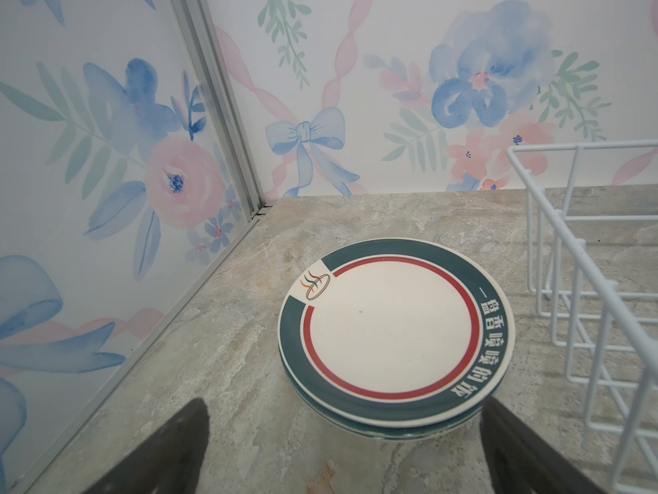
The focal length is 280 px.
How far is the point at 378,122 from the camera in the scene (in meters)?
0.435

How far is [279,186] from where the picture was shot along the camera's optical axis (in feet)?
1.767

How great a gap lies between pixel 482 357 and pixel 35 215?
0.379 m

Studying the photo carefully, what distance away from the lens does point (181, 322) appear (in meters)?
0.291

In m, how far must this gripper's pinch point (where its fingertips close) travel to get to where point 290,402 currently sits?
0.126

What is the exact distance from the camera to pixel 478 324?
202 millimetres

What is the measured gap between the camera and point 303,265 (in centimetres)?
33.5

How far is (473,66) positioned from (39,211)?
0.506 meters

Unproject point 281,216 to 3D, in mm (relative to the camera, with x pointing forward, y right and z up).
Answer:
(451, -76, 45)

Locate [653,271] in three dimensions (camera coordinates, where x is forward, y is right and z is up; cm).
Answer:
(23.7, 29.8, -2.1)

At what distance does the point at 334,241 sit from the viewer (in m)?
0.366

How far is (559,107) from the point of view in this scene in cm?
36.4

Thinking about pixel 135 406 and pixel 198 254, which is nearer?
pixel 135 406

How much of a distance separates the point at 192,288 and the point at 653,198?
0.621m

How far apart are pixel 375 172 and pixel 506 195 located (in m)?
0.202

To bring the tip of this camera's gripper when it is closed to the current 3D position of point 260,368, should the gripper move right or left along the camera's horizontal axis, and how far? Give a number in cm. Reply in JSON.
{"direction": "left", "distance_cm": 6.0}

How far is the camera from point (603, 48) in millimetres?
326

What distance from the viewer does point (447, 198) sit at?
1.335 ft

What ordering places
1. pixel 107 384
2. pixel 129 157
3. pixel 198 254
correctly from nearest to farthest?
pixel 107 384, pixel 129 157, pixel 198 254

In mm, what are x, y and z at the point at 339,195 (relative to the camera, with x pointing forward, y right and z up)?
(476, 19, 81)

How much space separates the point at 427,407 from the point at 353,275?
0.443 feet

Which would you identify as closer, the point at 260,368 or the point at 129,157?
the point at 260,368

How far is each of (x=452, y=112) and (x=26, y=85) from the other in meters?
0.467

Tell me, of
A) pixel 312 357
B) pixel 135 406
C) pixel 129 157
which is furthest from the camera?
pixel 129 157

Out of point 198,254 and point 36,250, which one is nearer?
point 36,250

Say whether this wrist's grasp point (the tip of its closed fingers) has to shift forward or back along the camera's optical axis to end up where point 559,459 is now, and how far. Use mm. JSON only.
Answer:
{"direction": "back", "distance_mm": 30}

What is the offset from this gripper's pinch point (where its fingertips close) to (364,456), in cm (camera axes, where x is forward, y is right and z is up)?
(7.3, 1.8, -6.7)
